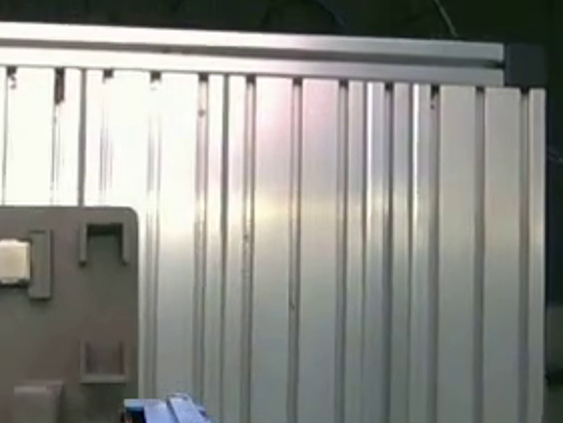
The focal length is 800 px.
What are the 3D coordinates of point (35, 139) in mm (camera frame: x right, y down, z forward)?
(-201, -60, 637)

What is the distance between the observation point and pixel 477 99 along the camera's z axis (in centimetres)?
73.3

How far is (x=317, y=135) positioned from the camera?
0.694 m

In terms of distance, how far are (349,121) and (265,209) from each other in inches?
4.12

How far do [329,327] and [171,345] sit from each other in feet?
0.437

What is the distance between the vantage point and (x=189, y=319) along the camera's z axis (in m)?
0.648

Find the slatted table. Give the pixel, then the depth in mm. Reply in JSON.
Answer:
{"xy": [343, 249], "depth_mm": 686}

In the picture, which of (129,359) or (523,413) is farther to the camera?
(523,413)

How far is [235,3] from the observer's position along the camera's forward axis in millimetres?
1570

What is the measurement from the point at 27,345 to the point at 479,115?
431 mm

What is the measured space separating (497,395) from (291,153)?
270mm

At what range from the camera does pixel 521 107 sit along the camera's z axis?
2.431 ft

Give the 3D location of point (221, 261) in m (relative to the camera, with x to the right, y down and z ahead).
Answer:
(-0.050, 0.042, 0.661)

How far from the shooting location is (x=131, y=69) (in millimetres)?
664

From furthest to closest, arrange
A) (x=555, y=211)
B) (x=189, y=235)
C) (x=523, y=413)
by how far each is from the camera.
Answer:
(x=555, y=211) → (x=523, y=413) → (x=189, y=235)

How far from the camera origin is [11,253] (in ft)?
1.972

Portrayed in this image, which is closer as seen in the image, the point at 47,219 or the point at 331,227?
the point at 47,219

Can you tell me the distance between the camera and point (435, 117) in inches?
28.41
